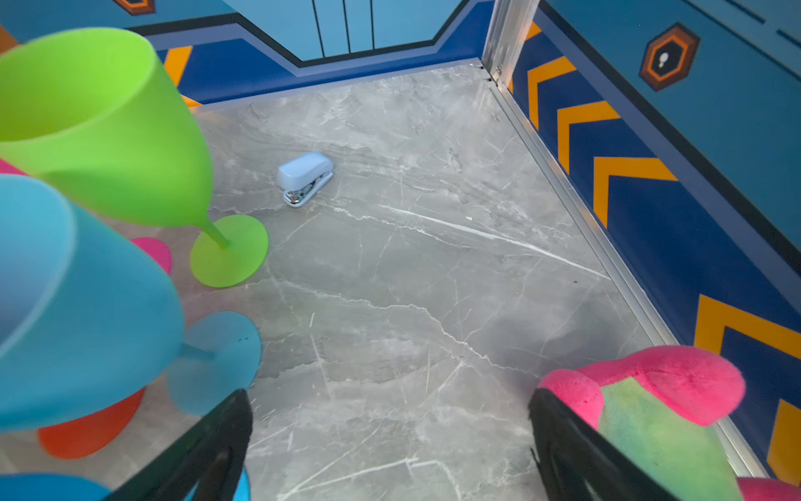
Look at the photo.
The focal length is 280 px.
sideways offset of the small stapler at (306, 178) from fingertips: left: 8.8 cm
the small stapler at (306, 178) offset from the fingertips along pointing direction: 21.8 cm
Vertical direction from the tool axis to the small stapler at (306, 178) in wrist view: up
